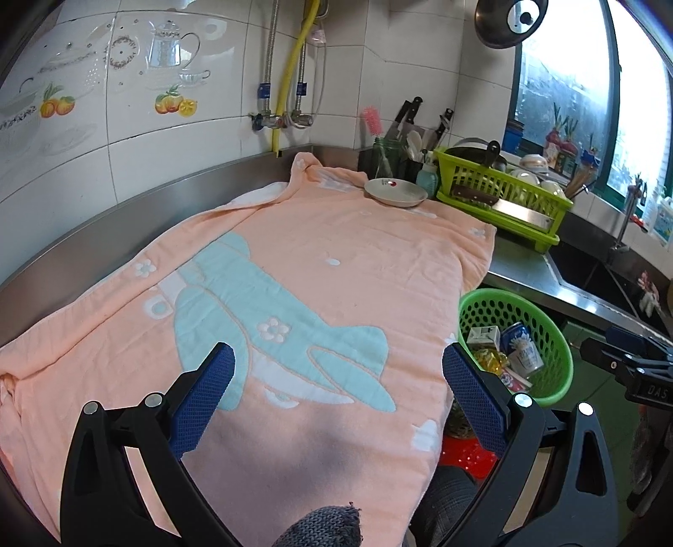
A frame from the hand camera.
whether the spot at (504, 155) is farther from the viewer than the spot at (140, 397) yes
What distance is there between the spot at (486, 420) and the spot at (445, 121)? Use a full sentence. Measured point to point, the spot at (486, 420) and the spot at (445, 121) are 0.950 m apart.
Checking: how far is the spot at (445, 121) from my camera right now? Use a full sentence. The z-distance from the camera to the spot at (445, 121) is 0.746 m.
